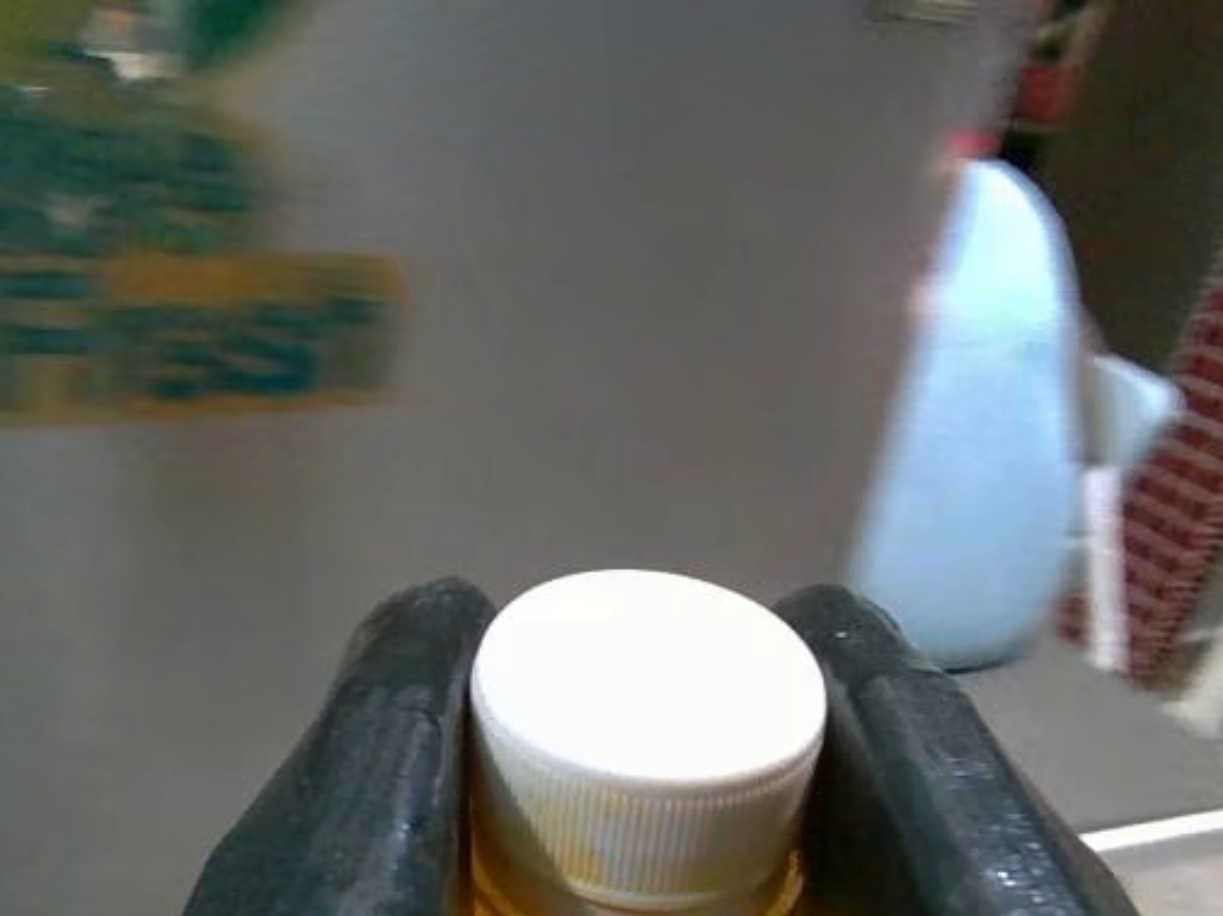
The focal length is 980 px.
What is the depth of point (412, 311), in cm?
29.1
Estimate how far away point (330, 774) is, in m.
0.064
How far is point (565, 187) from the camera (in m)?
0.295
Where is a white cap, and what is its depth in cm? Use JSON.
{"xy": [645, 703], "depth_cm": 7.2}
